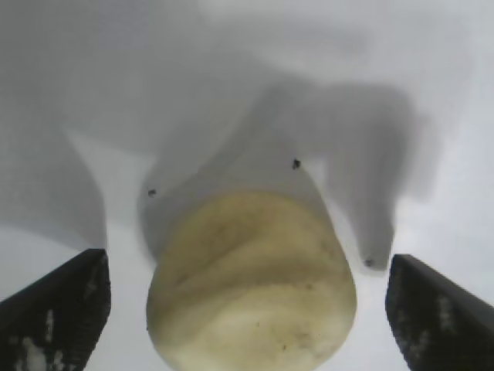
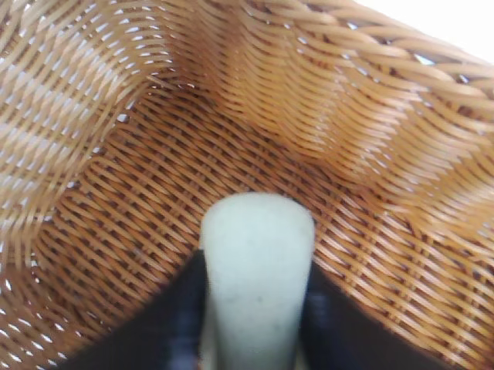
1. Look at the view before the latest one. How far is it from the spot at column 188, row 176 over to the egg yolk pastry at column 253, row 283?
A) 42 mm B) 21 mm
A
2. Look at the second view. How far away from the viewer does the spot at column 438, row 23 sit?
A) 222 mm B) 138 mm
A
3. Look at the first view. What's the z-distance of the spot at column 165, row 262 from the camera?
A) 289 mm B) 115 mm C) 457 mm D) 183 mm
B
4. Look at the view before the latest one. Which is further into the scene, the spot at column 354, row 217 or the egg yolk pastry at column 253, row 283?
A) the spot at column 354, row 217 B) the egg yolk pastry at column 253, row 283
A
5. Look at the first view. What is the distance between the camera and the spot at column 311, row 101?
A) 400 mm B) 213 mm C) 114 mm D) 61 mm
C
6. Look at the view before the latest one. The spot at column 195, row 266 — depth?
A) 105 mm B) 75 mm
A
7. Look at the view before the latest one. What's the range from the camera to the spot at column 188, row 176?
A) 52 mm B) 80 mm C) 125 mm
C
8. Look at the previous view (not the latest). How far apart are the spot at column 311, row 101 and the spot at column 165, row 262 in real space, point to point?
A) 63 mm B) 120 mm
A
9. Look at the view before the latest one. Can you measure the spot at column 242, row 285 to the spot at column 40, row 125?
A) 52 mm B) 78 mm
B
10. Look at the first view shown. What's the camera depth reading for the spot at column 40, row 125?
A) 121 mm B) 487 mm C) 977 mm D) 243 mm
A
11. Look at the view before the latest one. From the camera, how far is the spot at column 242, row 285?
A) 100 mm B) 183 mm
A
